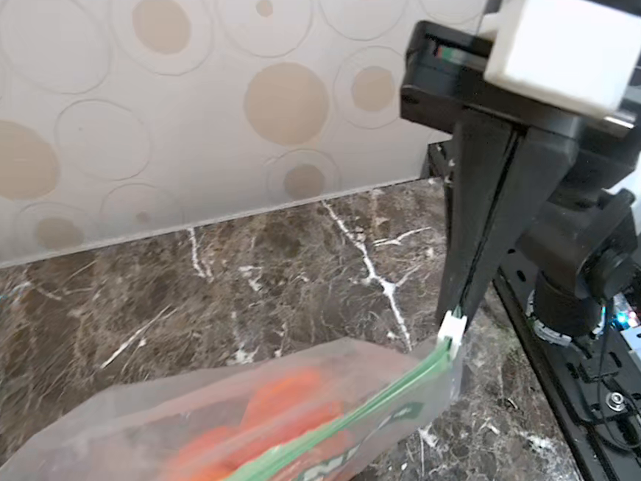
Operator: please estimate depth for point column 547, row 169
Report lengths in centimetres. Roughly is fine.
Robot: 17
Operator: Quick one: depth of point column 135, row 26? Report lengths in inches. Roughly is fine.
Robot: 22
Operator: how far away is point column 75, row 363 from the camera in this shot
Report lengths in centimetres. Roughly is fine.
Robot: 53
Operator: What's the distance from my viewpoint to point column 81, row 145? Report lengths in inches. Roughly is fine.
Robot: 26
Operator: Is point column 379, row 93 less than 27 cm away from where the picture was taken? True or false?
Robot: false
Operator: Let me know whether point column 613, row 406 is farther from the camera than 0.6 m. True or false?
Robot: false
